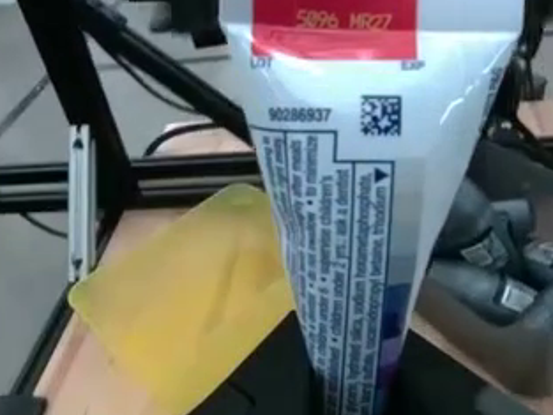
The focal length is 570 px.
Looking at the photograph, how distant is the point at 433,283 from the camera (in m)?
0.42

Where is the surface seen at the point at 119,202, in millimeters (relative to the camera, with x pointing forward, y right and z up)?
(625, -170, 5)

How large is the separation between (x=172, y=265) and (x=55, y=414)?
14.8 cm

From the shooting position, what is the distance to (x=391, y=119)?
0.227ft

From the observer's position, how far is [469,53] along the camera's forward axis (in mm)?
69

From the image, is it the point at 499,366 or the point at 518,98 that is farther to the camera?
the point at 518,98

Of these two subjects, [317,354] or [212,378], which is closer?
[317,354]

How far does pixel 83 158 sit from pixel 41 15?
0.449 ft

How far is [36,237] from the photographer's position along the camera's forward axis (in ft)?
6.94

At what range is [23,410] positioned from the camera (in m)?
0.44

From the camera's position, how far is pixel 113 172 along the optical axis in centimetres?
60.9

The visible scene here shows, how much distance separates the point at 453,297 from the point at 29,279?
1.82 metres

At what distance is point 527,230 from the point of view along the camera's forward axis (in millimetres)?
464

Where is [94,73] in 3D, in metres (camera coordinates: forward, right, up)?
(0.551, -0.171, 0.126)

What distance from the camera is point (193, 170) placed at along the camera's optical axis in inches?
25.65

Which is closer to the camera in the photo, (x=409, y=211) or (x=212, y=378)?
(x=409, y=211)

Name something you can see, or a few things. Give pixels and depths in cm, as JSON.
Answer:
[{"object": "white tube", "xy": [348, 218], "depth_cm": 7.3}, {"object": "dark grey tray", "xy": [550, 297], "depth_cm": 37.4}]

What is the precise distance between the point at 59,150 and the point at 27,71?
95.8 centimetres
